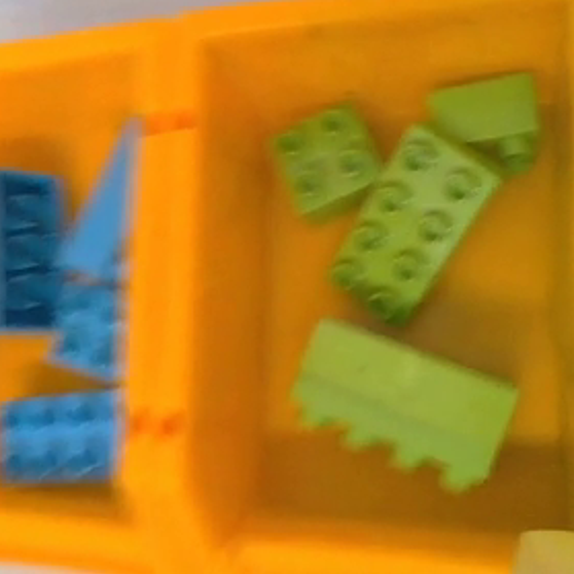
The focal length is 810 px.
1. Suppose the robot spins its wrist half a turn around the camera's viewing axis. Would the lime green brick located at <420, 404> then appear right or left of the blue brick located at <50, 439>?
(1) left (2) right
(1)
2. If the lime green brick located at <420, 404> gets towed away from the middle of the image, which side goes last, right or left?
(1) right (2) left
(2)
